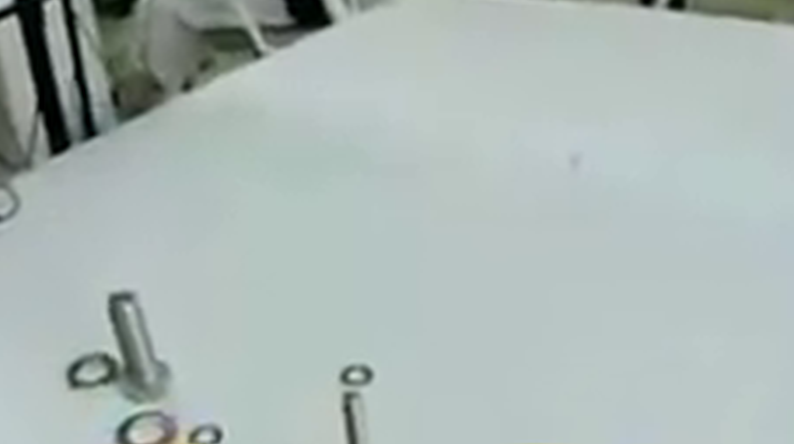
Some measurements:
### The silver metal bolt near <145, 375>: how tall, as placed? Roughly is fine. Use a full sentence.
As it sits, the silver metal bolt near <145, 375> is 0.06 m tall.

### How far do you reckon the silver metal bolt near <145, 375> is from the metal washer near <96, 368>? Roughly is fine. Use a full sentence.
The straight-line distance between the silver metal bolt near <145, 375> and the metal washer near <96, 368> is 0.05 m.

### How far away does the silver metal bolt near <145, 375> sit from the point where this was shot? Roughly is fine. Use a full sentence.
Looking through the camera, the silver metal bolt near <145, 375> is about 0.41 m away.

